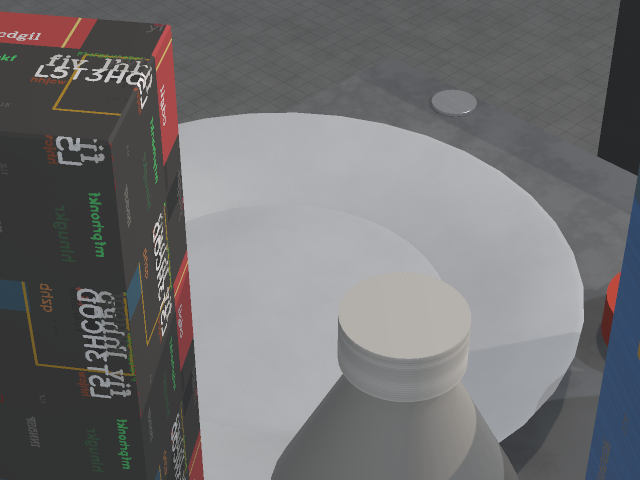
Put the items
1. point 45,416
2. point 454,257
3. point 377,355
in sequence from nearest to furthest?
point 377,355 → point 45,416 → point 454,257

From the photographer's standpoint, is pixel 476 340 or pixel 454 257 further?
pixel 454 257

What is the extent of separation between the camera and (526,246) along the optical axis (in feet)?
2.02

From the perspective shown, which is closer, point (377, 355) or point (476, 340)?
point (377, 355)

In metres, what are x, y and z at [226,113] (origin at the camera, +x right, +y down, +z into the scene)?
(-0.157, -0.212, 2.286)

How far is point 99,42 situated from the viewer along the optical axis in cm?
35.5

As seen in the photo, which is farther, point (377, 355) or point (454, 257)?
point (454, 257)

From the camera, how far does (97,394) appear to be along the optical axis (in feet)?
1.21

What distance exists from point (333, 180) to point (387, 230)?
4.3cm

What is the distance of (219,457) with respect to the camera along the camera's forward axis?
0.52 m

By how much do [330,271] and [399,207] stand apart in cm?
5.6

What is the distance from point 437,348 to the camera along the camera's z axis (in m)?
0.30

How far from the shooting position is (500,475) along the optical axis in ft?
1.08

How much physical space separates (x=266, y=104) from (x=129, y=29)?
1.96m

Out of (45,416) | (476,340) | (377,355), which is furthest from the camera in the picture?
(476,340)

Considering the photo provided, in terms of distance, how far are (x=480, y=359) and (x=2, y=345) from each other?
0.26m

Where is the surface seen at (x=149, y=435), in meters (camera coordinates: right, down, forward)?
(-0.048, 0.055, 0.385)

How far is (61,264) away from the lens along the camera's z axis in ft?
1.12

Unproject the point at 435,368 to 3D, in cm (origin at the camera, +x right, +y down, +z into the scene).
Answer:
(2.5, 2.8, 29.9)

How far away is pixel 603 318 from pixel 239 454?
175 millimetres

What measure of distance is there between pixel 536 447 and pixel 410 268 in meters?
0.12

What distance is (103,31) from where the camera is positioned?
0.36 meters

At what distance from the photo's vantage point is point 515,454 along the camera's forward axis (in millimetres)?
538
